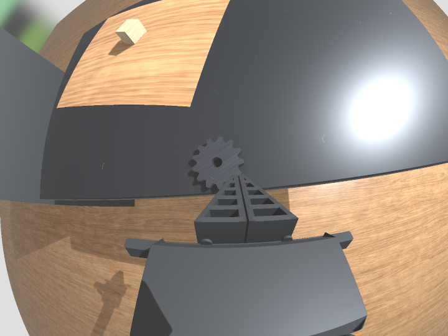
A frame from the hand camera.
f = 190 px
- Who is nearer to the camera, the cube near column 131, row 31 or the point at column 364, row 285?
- the cube near column 131, row 31
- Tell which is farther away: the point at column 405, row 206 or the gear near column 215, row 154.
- the point at column 405, row 206
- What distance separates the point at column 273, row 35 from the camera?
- 22.7 cm
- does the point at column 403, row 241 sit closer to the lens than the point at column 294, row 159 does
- no
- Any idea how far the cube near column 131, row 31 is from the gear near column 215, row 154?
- 29.8 cm
